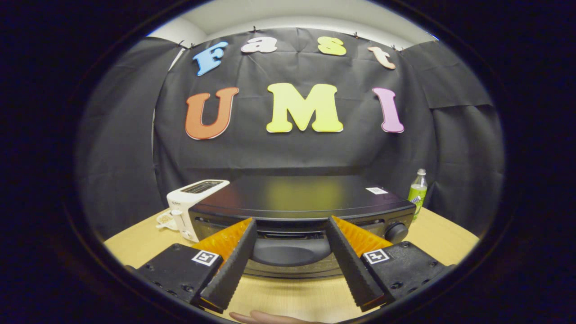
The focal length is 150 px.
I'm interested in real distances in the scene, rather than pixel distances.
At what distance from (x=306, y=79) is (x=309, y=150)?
0.421m

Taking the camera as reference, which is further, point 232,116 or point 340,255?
point 232,116

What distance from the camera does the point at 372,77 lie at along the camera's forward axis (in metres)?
0.589

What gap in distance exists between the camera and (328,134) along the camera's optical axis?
0.603 metres

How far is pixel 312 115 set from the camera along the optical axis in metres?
0.611

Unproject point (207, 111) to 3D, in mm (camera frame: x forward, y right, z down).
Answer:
(586, -423, -301)

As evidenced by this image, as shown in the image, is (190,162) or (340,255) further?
(190,162)

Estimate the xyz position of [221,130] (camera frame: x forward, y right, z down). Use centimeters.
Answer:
(58.8, -32.0, -17.6)

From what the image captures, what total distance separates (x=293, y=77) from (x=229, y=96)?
33.8 cm

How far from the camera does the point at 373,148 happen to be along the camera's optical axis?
23.42 inches

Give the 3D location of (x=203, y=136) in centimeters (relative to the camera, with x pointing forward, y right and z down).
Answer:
(58.3, -41.9, -15.2)

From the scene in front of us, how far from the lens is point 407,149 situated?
59.1 centimetres

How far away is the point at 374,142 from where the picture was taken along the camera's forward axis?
0.593 m

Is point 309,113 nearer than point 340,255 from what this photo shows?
No

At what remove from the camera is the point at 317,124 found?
60.7 cm

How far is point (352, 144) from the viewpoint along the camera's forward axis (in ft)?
1.959

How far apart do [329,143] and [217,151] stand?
0.492 m

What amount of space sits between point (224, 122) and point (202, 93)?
0.279 meters

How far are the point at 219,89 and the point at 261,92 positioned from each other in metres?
0.238

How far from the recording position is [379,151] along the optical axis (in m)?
0.598

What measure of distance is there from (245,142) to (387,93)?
0.808 meters
